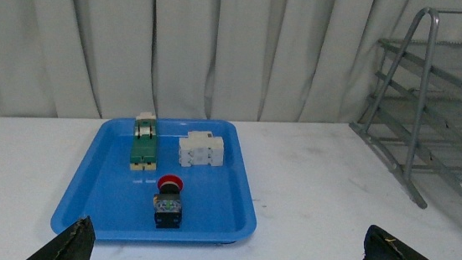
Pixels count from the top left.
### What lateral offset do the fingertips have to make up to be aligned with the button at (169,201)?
Left 4.0 cm

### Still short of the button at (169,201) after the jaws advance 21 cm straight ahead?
Yes

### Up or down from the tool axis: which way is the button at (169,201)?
Down

